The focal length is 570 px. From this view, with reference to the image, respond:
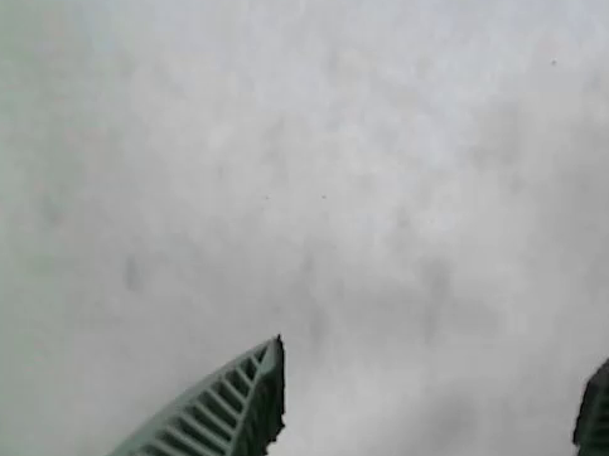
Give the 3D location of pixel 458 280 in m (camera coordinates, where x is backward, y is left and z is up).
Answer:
(-0.150, -0.041, -0.014)

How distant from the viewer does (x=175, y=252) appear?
162 millimetres

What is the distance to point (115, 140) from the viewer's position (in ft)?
0.551

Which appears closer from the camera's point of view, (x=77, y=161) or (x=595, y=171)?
(x=595, y=171)

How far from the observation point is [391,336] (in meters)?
0.151

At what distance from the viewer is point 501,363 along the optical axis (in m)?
0.147

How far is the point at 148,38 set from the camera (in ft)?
0.556

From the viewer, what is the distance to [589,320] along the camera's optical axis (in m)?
0.144

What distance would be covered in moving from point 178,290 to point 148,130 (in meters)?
0.047

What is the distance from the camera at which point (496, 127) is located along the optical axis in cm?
15.2

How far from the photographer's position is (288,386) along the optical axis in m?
0.154

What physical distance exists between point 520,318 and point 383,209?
0.149 feet

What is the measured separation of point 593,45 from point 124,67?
0.130 m

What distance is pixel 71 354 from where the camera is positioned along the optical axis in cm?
16.4

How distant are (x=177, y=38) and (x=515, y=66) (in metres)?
0.095

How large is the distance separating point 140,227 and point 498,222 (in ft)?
0.326

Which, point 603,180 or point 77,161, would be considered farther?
point 77,161

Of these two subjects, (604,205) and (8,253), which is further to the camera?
(8,253)

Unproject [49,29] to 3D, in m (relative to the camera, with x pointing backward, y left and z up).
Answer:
(-0.174, 0.075, 0.059)

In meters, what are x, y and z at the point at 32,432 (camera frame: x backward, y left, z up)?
(-0.164, 0.078, -0.059)
